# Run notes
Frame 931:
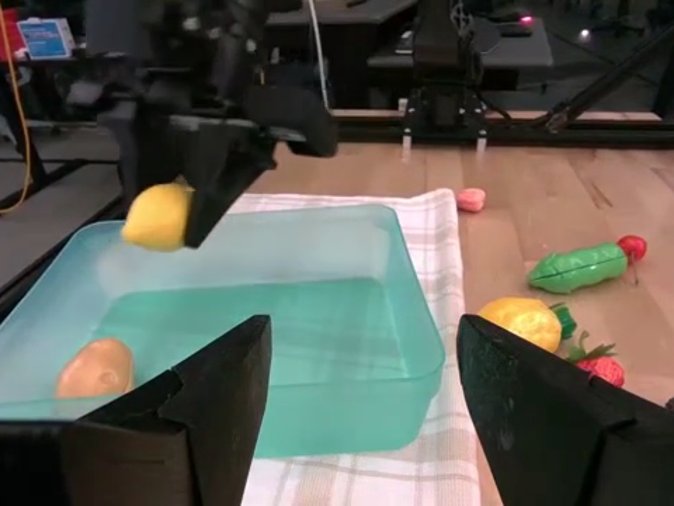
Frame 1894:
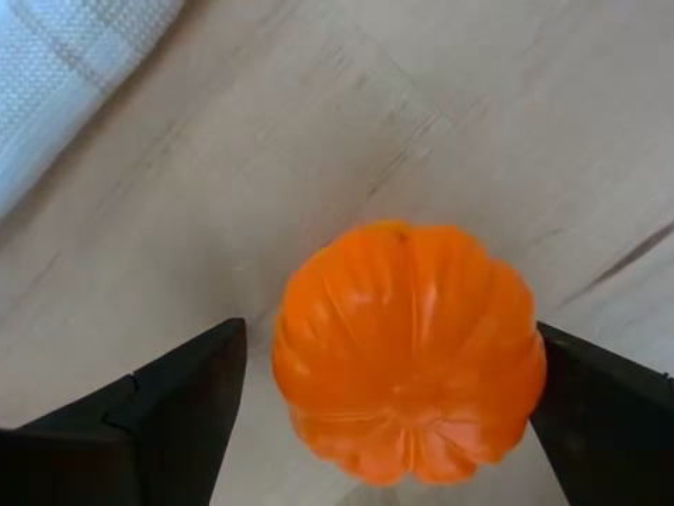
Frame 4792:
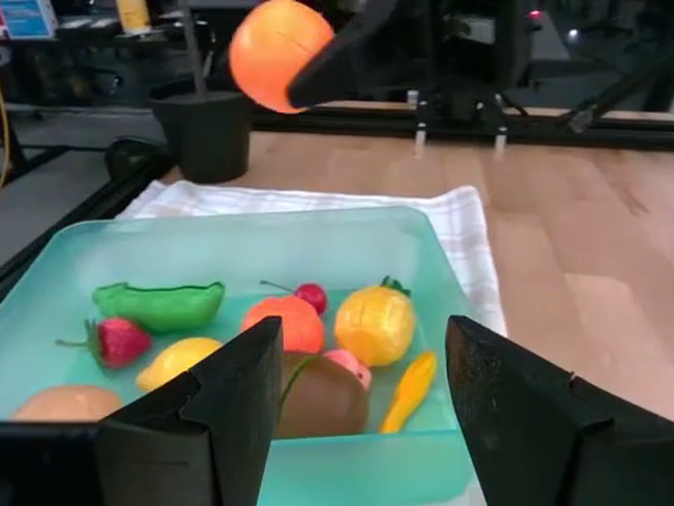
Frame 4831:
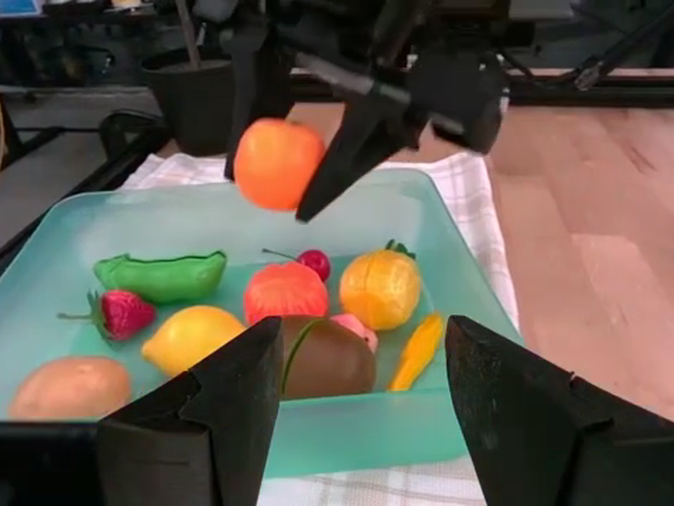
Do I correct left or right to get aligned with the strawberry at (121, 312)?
left
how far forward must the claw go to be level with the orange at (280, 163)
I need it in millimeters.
148
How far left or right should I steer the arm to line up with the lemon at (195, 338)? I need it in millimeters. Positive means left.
+79
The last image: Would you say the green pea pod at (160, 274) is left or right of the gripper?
left
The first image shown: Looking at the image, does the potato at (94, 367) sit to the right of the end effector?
No.
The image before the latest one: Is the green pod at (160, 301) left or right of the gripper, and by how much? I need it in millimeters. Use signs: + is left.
+122
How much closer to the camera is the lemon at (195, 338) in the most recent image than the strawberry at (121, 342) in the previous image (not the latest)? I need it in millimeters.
40
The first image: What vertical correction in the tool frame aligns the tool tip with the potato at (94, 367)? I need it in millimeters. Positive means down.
+98
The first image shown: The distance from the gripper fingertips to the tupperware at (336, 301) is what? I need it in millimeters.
266
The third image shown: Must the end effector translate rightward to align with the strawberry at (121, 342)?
No.
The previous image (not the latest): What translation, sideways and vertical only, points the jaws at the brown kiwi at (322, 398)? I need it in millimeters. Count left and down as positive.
+12, +83
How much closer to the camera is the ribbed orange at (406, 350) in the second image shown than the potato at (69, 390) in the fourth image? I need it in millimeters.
143
